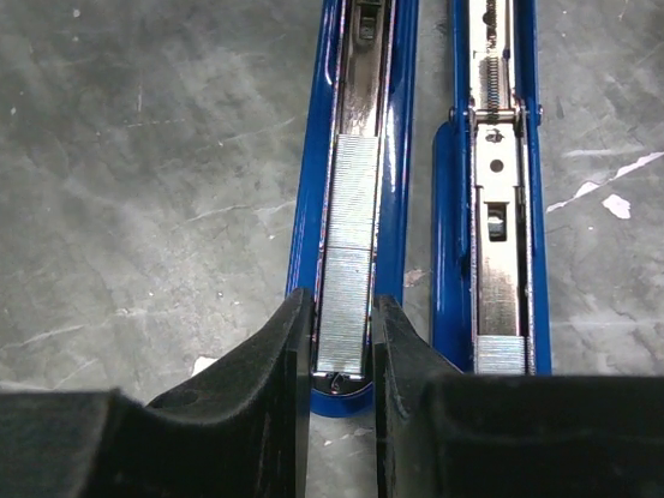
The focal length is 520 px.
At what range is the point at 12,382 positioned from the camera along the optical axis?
0.185m

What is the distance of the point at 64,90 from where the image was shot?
200mm

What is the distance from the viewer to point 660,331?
0.148m

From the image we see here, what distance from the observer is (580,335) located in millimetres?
152

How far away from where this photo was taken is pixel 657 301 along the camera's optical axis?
149 mm

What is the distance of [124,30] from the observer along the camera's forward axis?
200 millimetres

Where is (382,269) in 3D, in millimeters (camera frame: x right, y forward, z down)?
(15, 148, 6)

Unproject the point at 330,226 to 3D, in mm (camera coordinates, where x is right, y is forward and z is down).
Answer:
(0, 144, -6)

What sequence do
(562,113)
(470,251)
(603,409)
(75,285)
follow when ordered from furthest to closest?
(75,285) > (562,113) > (470,251) > (603,409)

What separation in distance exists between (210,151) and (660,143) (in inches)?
5.85

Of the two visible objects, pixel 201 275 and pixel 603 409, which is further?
pixel 201 275

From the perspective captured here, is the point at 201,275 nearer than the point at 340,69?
No

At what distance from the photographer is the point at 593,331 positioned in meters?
0.151

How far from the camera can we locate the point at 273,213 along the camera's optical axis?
17.7 cm

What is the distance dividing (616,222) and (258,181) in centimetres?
11.6

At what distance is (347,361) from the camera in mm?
136

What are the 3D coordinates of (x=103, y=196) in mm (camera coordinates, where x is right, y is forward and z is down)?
(-81, 190, -19)

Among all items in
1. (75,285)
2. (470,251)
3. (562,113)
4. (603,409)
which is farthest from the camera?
(75,285)

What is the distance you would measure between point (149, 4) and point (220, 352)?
0.436 feet

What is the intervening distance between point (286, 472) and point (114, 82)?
0.157 m

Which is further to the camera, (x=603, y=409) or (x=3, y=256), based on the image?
(x=3, y=256)

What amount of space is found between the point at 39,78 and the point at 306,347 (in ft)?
0.504

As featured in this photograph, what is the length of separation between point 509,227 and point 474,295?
0.82 inches
